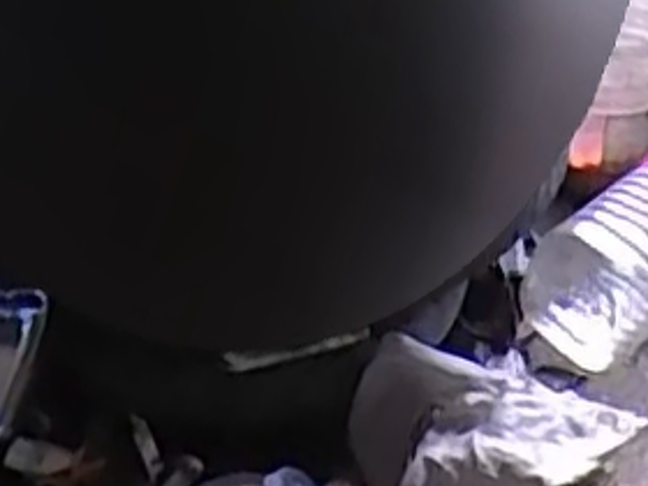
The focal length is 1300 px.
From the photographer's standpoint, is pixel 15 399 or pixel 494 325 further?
pixel 494 325

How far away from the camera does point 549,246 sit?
1085 millimetres

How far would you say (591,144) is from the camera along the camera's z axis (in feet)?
4.118

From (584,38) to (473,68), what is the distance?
0.346 feet

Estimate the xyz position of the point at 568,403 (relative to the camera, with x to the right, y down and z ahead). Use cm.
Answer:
(18.2, 12.0, 96.3)

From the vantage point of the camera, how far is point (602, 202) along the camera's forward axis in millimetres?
1096

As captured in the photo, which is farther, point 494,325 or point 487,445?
point 494,325

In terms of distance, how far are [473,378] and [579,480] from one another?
0.107 metres

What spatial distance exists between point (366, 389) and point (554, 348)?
0.252m

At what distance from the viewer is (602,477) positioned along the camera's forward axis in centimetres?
96.0

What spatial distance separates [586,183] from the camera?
1239 mm

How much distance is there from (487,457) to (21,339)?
339 mm

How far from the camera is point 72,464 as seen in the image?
95.0 cm

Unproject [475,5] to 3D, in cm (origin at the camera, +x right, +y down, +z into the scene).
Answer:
(9.6, -15.1, 82.2)

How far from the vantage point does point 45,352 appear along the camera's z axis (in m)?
0.986

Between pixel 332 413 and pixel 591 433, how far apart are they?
0.192 metres

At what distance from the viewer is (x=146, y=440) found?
0.956 metres

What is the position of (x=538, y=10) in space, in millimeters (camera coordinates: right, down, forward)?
(134, -146, 805)

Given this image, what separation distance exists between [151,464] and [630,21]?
63.8 cm

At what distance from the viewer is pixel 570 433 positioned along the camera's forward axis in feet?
3.119
